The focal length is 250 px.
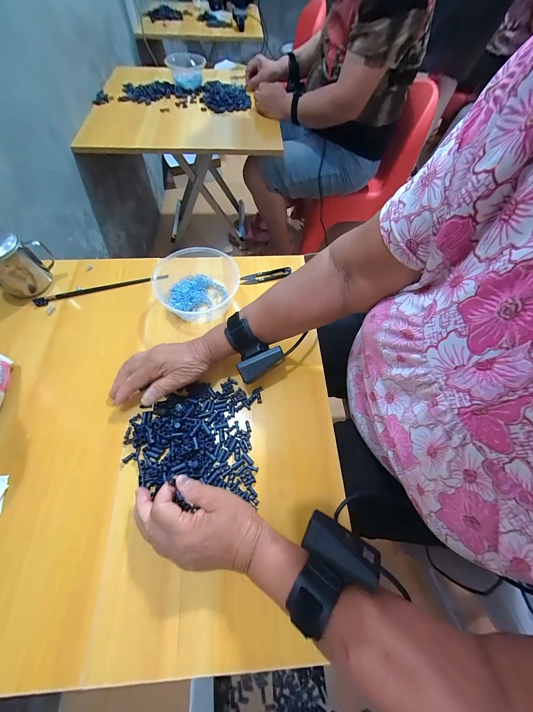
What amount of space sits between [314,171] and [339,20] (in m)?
0.332

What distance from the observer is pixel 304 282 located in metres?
0.322

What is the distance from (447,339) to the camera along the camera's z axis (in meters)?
0.198

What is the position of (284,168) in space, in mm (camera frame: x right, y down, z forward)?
(58, -607, 830)

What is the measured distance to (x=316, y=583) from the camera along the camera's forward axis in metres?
0.227

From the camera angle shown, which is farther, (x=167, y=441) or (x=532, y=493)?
(x=167, y=441)

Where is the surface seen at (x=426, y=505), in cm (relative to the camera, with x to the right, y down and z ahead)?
(15.0, 14.1, 23.5)

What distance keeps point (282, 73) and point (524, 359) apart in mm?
1238

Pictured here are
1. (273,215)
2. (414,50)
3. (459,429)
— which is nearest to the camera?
(459,429)

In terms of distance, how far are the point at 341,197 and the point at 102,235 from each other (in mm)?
860

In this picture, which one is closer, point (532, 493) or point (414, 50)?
point (532, 493)

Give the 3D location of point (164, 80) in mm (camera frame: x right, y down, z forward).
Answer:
(-337, -907, 848)

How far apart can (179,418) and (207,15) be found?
1.826 meters

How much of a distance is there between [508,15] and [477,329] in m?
2.036

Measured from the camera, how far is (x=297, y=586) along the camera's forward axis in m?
0.230

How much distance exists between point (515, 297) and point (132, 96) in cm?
119.8

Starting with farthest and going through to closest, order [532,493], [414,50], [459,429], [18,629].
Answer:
[414,50], [18,629], [459,429], [532,493]

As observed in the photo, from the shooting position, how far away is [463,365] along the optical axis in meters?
0.189

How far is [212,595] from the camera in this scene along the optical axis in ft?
0.931

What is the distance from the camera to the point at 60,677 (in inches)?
9.70

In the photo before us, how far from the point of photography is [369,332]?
28.3 cm

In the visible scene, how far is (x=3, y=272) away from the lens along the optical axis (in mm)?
428

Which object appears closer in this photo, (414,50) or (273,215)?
(414,50)
